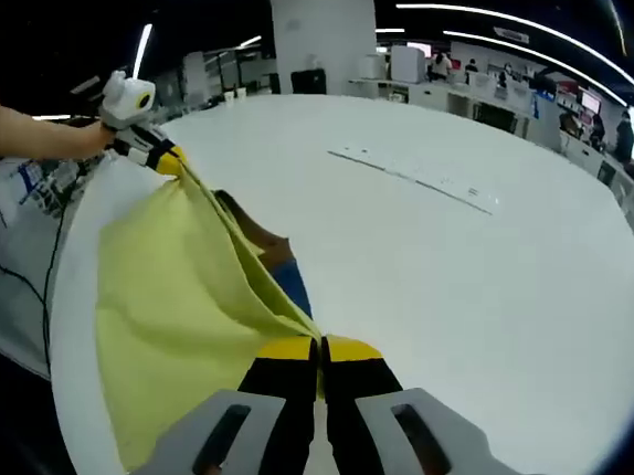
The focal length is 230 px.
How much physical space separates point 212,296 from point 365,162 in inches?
11.88

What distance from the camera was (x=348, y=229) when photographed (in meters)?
0.242

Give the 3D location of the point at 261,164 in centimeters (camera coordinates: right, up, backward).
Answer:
(-10.1, 13.2, -40.0)

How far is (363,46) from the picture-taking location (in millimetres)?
2306

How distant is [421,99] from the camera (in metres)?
1.728

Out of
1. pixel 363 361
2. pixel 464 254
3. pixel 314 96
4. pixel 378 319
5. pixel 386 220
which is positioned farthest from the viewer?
pixel 314 96

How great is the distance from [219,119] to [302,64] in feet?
7.511

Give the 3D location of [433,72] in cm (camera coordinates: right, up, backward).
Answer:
(213.5, 303.0, -309.9)

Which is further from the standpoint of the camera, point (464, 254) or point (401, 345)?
point (464, 254)

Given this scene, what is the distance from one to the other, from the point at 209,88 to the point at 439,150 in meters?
7.182

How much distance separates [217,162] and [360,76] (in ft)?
7.958

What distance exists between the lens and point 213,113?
1.088 m

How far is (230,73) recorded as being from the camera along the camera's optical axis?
17.258 ft

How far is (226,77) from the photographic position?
5.303m

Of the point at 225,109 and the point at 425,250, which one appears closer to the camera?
the point at 425,250

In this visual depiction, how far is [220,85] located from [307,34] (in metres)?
4.661

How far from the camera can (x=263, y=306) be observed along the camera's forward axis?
0.481ft

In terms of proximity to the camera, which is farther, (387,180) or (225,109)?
(225,109)

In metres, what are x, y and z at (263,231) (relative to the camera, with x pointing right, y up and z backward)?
(-0.053, 0.006, -0.229)

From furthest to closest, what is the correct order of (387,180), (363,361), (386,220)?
(387,180)
(386,220)
(363,361)

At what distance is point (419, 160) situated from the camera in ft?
1.167

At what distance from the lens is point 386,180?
0.312 m

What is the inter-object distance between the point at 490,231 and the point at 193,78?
736.3 centimetres
